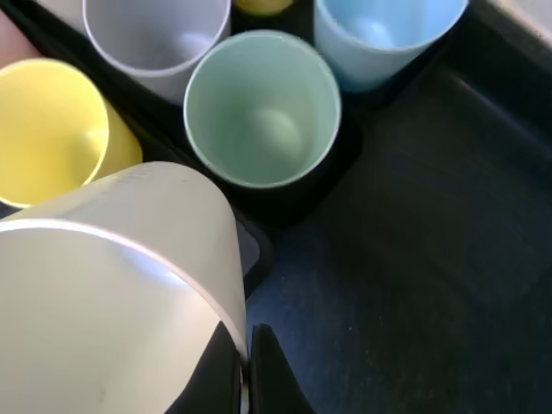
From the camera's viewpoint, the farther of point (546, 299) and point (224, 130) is point (546, 299).
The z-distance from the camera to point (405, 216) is 26.3cm.
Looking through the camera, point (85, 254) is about 12.0cm away.
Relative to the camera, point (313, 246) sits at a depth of 26.1cm.
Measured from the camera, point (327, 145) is 17.2cm away.
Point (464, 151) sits 26.3cm from the camera.
